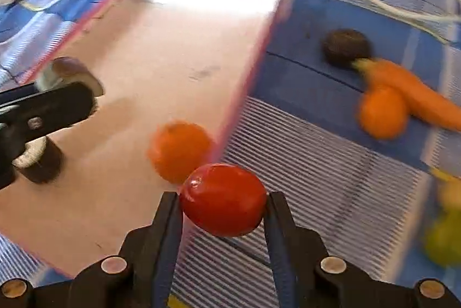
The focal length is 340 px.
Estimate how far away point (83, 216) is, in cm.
20.0
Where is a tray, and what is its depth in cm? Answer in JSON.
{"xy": [179, 48], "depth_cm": 30.7}
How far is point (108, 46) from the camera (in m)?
0.325
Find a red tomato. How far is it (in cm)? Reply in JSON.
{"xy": [222, 197], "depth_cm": 10.7}
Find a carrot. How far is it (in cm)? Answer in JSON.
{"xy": [427, 105], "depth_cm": 21.1}
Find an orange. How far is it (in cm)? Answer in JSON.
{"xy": [179, 147], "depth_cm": 19.0}
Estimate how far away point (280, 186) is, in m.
0.204
